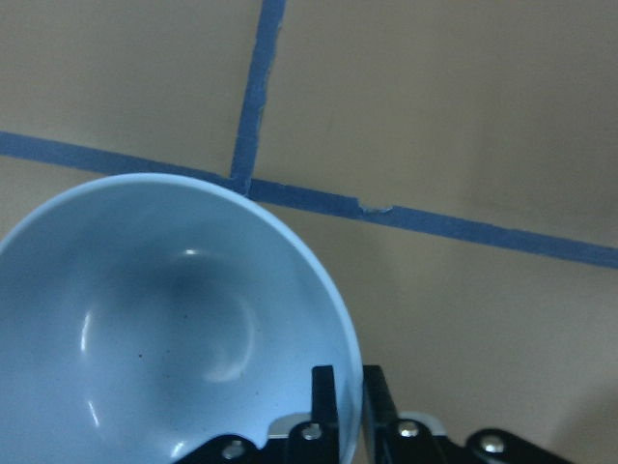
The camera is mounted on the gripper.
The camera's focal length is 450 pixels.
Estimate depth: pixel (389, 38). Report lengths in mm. ~200 mm
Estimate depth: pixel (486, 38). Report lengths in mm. ~202 mm
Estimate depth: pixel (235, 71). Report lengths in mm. ~196 mm
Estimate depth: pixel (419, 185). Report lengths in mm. ~205 mm
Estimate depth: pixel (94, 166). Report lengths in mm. ~194 mm
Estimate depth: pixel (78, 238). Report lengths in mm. ~151 mm
